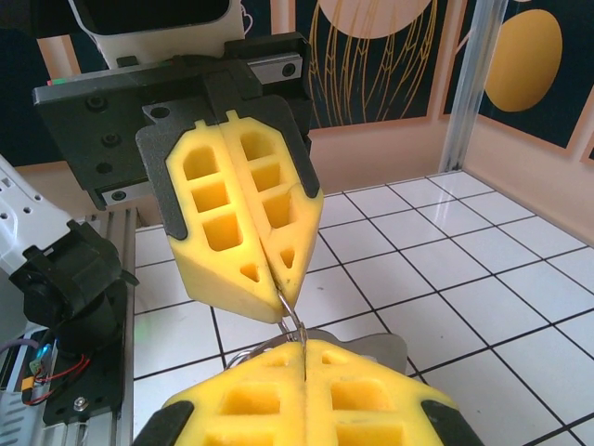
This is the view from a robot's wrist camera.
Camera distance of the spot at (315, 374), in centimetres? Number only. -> 7.2
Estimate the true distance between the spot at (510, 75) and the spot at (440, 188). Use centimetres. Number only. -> 25.5
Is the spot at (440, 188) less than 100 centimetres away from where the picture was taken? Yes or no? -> yes
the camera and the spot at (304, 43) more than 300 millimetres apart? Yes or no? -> no
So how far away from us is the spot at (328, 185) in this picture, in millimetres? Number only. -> 816
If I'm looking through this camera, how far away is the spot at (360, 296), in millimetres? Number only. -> 503
